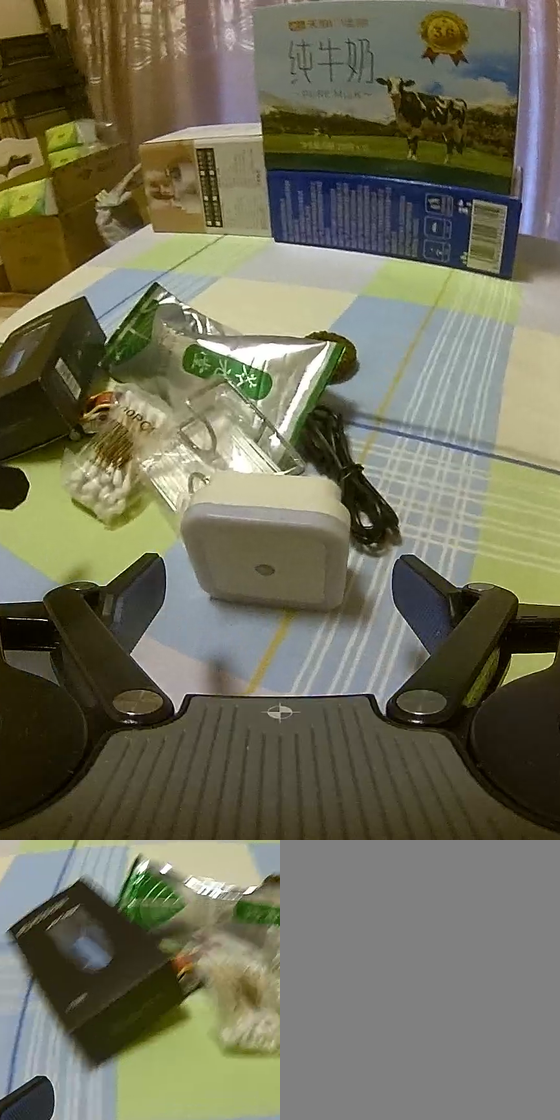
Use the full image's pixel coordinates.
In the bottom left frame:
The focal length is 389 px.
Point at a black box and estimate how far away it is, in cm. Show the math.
Pixel: (95, 970)
Opposite edges: (46, 1001), (148, 932)
Size in the image = √((148 - 46)² + (1001 - 932)²) = 123 px
True size ≈ 7.8 cm
Depth = focal length × true size / size in the image = 389 × 7.8 / 123 = 24.7 cm
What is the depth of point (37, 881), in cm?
39.8
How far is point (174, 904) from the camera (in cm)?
31.1
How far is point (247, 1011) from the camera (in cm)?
25.1
